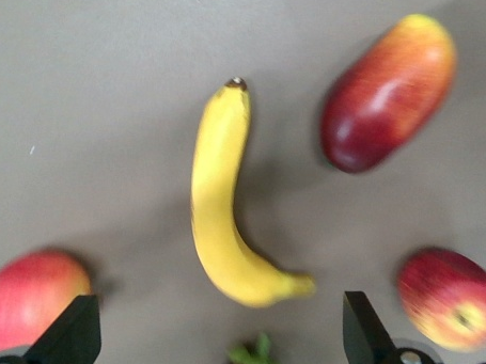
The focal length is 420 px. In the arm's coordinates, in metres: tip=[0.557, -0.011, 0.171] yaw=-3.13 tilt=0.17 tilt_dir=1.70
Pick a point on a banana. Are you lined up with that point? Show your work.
Banana: pixel (245, 278)
Going straight down, the gripper lands at: (231, 178)
Gap right in the picture ≈ 0.008 m
Gap up in the picture ≈ -0.082 m
Picture right, in the arm's axes = (cos(yaw), sin(yaw)) = (cos(-3.13), sin(-3.13)) = (-1.000, -0.012)
Picture up, in the arm's axes = (-sin(yaw), cos(yaw)) = (0.012, -1.000)
Move = gap right × picture right + gap up × picture up = 0.008 × (-1.000, -0.012) + (-0.082) × (0.012, -1.000) = (-0.009, 0.082) m
New position = tip + move = (0.557, -0.011) + (-0.009, 0.082) = (0.548, 0.071) m
Length of the move = √((-0.009)² + 0.082²) = 0.082 m
Lined up (within 0.02 m)? 0.082 ≥ 0.02, so no
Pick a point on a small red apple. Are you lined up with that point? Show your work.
Small red apple: pixel (25, 297)
Going straight down, the gripper lands at: (231, 178)
Gap right in the picture ≈ -0.149 m
Gap up in the picture ≈ -0.073 m
Picture right, in the arm's axes = (cos(yaw), sin(yaw)) = (cos(-3.13), sin(-3.13)) = (-1.000, -0.012)
Picture up, in the arm's axes = (-sin(yaw), cos(yaw)) = (0.012, -1.000)
Move = gap right × picture right + gap up × picture up = -0.149 × (-1.000, -0.012) + (-0.073) × (0.012, -1.000) = (0.148, 0.075) m
New position = tip + move = (0.557, -0.011) + (0.148, 0.075) = (0.705, 0.064) m
Length of the move = √(0.148² + 0.075²) = 0.166 m
Lined up (within 0.02 m)? 0.166 ≥ 0.02, so no
